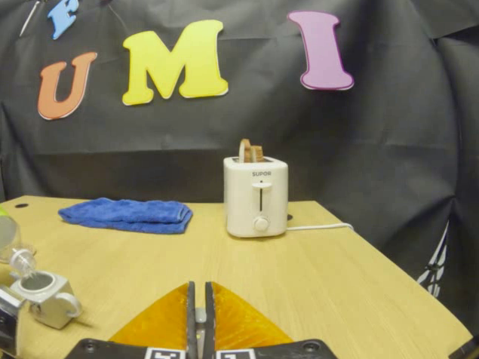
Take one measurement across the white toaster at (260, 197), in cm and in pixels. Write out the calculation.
Physical span ≈ 12.8 cm
Edges: (224, 197), (287, 197)
Span in the image = 287 - 224 = 63 px
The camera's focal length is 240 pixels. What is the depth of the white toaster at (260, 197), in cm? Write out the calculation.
Depth = focal length · physical span / span in the image = 240 · 12.8 / 63 = 48.8 cm
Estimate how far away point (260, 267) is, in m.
0.357
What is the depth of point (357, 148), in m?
0.596
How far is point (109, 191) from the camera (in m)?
0.811
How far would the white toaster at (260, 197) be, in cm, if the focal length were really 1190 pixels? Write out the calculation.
Depth = focal length · physical span / span in the image = 1190 · 12.8 / 63 = 241.8 cm
